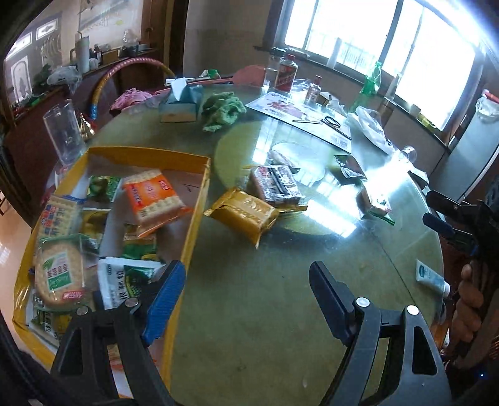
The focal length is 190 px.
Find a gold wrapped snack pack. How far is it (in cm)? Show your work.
Position in the image: (243, 215)
Edge pixels: (218, 198), (268, 229)
Size in pixels = sqrt((268 - 218)^2 + (229 - 198)^2) = 59 px
Physical size ≈ 7.3 cm
Distance from the camera = focal length * physical size / size in pixels = 190 * 7.3 / 59 = 23.5 cm
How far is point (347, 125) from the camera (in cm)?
56.8
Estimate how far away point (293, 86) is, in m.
0.727
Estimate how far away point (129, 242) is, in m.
0.172
